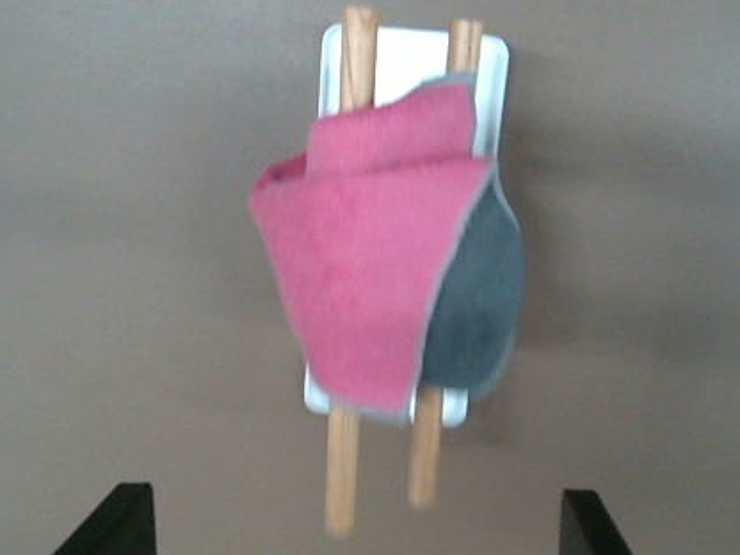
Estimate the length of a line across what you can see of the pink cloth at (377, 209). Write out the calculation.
Actual span ~ 11.0 cm
Edges: (349, 114), (422, 356)
Apparent span = sqrt((422 - 349)**2 + (356 - 114)**2) = 253 px
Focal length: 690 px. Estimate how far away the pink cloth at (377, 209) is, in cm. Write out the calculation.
Depth = focal length * actual span / apparent span = 690 * 11.0 / 253 = 30.0 cm
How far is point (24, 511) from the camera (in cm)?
49.5
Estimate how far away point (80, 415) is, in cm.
47.3
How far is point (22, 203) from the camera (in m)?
0.436
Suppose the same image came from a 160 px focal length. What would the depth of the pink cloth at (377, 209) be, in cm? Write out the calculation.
Depth = focal length * actual span / apparent span = 160 * 11.0 / 253 = 7.0 cm
